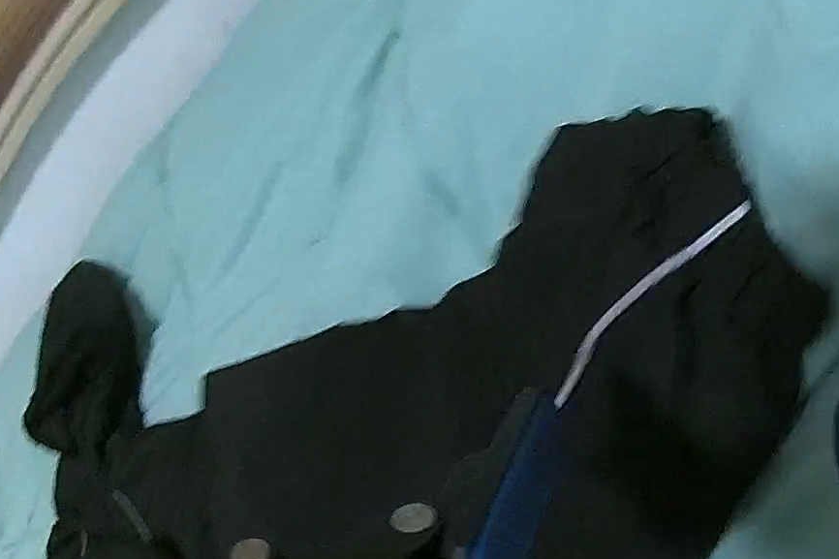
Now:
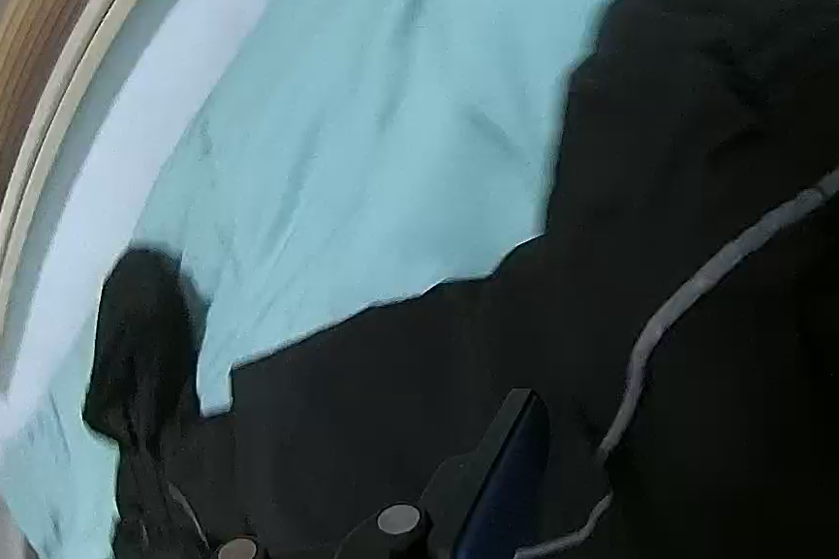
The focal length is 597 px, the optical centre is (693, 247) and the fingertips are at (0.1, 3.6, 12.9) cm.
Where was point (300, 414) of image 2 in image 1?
[266, 422]
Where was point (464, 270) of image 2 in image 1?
[414, 301]
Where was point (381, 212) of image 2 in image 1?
[341, 248]
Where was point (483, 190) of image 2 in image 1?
[431, 234]
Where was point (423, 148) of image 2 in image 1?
[385, 198]
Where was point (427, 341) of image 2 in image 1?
[383, 359]
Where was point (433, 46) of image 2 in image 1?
[396, 113]
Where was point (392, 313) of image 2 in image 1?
[354, 333]
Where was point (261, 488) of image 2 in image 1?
[229, 492]
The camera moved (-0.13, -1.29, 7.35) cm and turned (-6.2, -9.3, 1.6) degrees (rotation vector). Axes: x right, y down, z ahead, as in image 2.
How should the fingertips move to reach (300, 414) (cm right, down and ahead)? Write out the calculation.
Match in image 1: (266, 422)
Lens distortion: too large to triangulate
Depth by eye ≈ 22.8 cm
Right of the camera ≈ -18.5 cm
Down from the camera ≈ 7.8 cm
From the fingertips = (right, down, depth) - fingertips = (-18.5, 7.8, 22.8) - (0.1, 3.6, 12.9) = (-18.6, 4.2, 9.9) cm
Between the fingers? no
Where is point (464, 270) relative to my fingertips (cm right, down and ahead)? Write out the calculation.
Match in image 1: (414, 301)
Lens distortion: too large to triangulate
Depth by eye ≈ 23.5 cm
Right of the camera ≈ -9.5 cm
Down from the camera ≈ 1.0 cm
From the fingertips = (right, down, depth) - fingertips = (-9.5, 1.0, 23.5) - (0.1, 3.6, 12.9) = (-9.6, -2.6, 10.6) cm
Between the fingers? no
